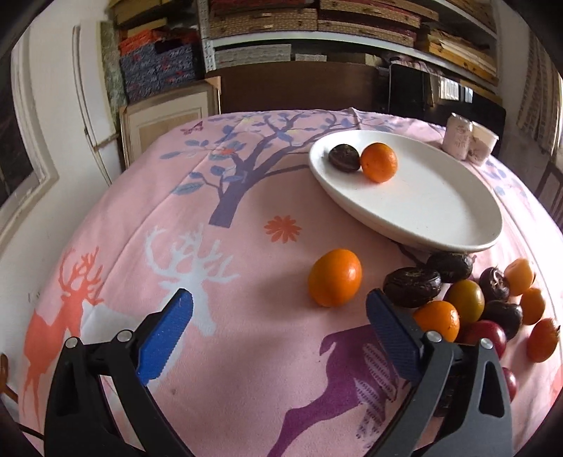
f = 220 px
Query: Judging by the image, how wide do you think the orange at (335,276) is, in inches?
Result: 1.5 in
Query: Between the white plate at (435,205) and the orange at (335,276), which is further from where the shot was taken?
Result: the white plate
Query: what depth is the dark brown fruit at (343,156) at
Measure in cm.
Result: 24.2 cm
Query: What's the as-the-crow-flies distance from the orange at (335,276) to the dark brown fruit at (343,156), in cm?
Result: 17.3 cm
